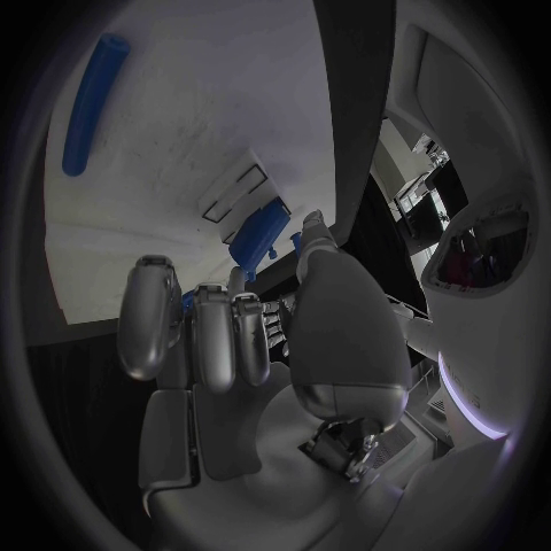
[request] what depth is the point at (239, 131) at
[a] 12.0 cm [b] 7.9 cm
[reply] [b] 7.9 cm
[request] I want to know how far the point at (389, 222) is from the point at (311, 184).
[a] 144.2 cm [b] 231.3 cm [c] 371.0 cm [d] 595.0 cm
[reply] [a] 144.2 cm
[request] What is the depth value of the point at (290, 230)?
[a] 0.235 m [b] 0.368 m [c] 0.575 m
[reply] [a] 0.235 m
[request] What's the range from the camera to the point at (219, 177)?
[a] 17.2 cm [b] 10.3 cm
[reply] [b] 10.3 cm
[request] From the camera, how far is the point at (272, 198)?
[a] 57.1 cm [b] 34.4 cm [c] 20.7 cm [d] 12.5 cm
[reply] [d] 12.5 cm
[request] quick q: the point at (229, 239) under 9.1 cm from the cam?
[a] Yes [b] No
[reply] [b] No
